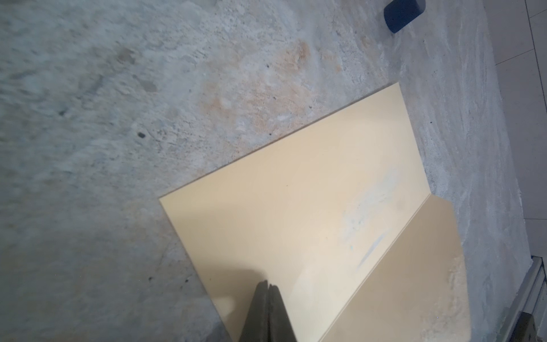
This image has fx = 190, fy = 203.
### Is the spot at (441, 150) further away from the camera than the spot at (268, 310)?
Yes.

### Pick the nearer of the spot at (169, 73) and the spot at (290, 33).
spot at (169, 73)

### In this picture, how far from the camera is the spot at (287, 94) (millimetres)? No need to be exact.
119

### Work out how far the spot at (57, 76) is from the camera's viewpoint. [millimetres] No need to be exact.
69

